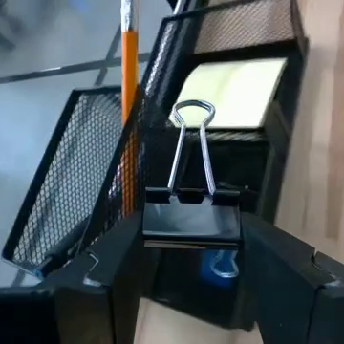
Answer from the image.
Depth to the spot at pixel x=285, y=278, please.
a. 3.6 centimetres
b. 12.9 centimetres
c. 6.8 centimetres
c. 6.8 centimetres

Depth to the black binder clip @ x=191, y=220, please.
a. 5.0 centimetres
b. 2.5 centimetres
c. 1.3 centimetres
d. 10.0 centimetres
d. 10.0 centimetres

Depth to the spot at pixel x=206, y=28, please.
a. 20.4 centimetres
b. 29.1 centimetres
b. 29.1 centimetres

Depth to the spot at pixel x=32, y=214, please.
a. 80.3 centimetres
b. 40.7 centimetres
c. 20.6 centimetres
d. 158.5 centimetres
c. 20.6 centimetres

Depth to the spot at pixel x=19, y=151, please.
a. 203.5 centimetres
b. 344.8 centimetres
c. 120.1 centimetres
a. 203.5 centimetres

